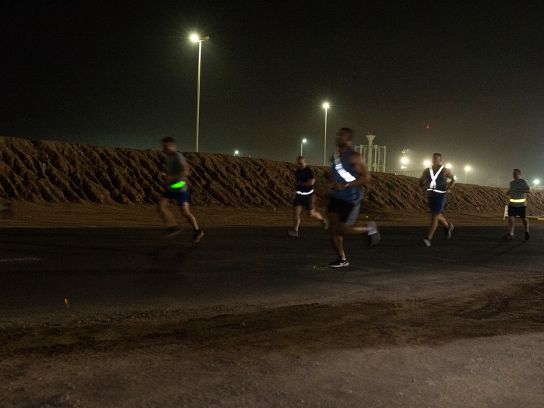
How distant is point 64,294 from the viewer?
5.70 meters

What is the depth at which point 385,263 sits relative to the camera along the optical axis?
345 inches

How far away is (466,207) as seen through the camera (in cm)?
4475

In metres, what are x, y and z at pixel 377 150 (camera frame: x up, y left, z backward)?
(6.45, -12.78, -69.39)

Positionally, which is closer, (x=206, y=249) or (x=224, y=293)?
(x=224, y=293)

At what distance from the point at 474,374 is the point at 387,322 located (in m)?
1.37

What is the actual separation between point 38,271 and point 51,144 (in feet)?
78.4

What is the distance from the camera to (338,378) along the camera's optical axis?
131 inches

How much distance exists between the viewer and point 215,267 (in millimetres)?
7835

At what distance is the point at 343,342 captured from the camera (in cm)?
413

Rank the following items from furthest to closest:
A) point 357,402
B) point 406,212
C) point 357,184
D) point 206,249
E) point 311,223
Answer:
point 406,212 → point 311,223 → point 206,249 → point 357,184 → point 357,402

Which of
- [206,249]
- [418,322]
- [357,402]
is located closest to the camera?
[357,402]

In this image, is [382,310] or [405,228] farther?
[405,228]

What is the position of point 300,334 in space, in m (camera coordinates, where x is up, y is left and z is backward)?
(-0.99, -0.22, -4.34)

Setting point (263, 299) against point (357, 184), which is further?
point (357, 184)

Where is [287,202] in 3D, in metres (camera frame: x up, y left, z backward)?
(0.10, -0.89, -32.84)

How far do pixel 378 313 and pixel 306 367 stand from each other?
1857mm

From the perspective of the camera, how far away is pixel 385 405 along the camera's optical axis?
2939mm

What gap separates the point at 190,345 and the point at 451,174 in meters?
8.90

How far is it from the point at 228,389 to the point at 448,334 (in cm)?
212

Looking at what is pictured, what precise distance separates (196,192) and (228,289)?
23757 mm

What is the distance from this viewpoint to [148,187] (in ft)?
93.9

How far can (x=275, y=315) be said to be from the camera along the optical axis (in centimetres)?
504
